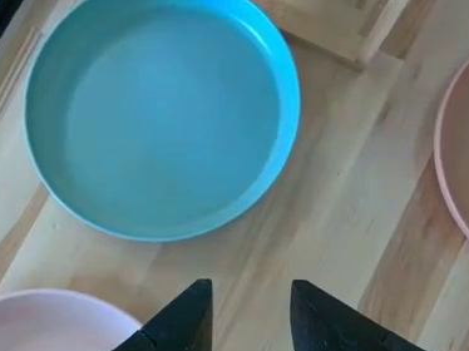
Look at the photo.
[request] Would the gripper be moving away from the pale blue plate at (x=162, y=109) if it shifted to the right?
(A) Yes
(B) No
[reply] (A)
[request] gripper goes 37 centimeters forward, fingertips short of the pale blue plate at (x=162, y=109)?
(A) Yes
(B) No
[reply] (B)
